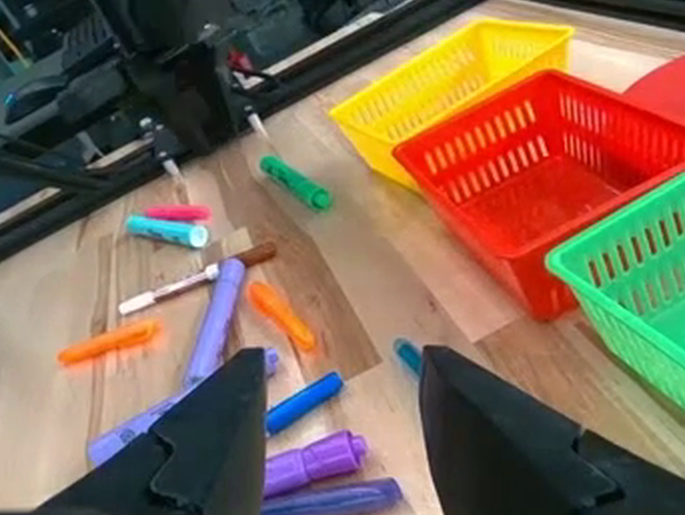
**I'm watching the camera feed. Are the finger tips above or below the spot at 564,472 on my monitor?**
above

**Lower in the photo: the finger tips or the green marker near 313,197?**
the finger tips

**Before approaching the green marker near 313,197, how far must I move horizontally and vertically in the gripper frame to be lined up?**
right by 8 millimetres, then down by 80 millimetres

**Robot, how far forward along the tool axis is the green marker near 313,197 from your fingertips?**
405 millimetres

